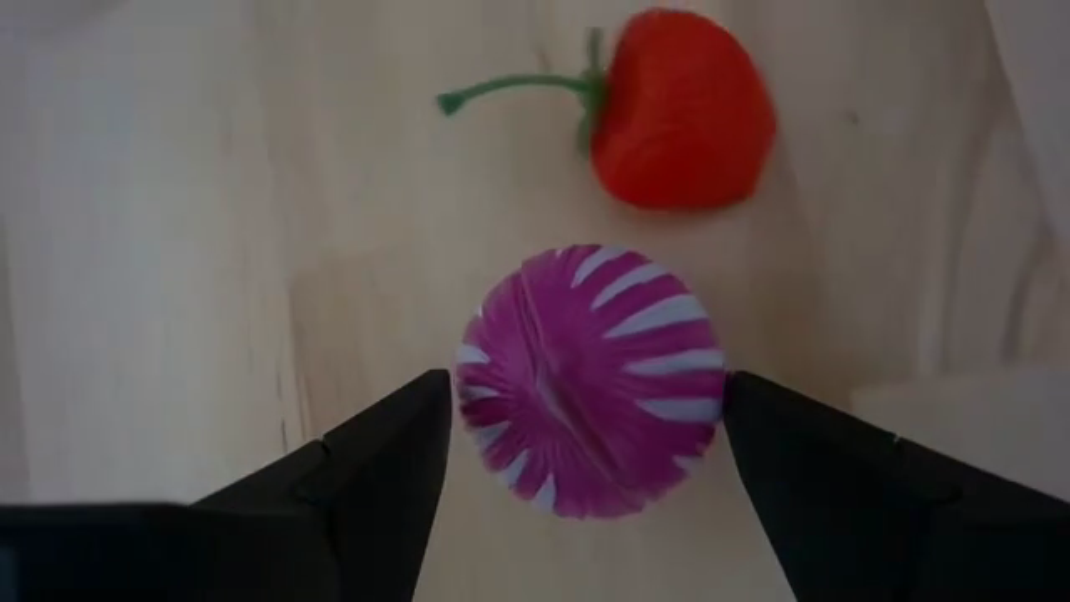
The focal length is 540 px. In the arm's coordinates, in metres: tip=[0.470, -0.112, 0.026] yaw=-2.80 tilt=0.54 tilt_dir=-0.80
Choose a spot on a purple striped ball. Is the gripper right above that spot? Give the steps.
Purple striped ball: at (591, 380)
Spot straight below the gripper: (588, 400)
Offset right in the image ≈ 0.002 m
Offset up in the image ≈ 0.003 m
Image right, in the arm's axes = (cos(yaw), sin(yaw)) = (cos(-2.80), sin(-2.80)) = (-0.942, -0.335)
Image up, in the arm's axes = (-sin(yaw), cos(yaw)) = (0.335, -0.942)
Move = offset right × image right + offset up × image up = 0.002 × (-0.942, -0.335) + 0.003 × (0.335, -0.942) = (-0.001, -0.003) m
New position = tip + move = (0.470, -0.112) + (-0.001, -0.003) = (0.469, -0.115) m
Length of the move = √((-0.001)² + (-0.003)²) = 0.003 m
Lined up (within 0.02 m)? 0.003 < 0.02, so yes
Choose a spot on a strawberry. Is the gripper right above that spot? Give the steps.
Strawberry: at (682, 109)
Spot straight below the gripper: (588, 400)
Offset right in the image ≈ 0.021 m
Offset up in the image ≈ 0.054 m
Image right, in the arm's axes = (cos(yaw), sin(yaw)) = (cos(-2.80), sin(-2.80)) = (-0.942, -0.335)
Image up, in the arm's axes = (-sin(yaw), cos(yaw)) = (0.335, -0.942)
Move = offset right × image right + offset up × image up = 0.021 × (-0.942, -0.335) + 0.054 × (0.335, -0.942) = (-0.002, -0.058) m
New position = tip + move = (0.470, -0.112) + (-0.002, -0.058) = (0.468, -0.170) m
Length of the move = √((-0.002)² + (-0.058)²) = 0.058 m
Lined up (within 0.02 m)? 0.058 ≥ 0.02, so no
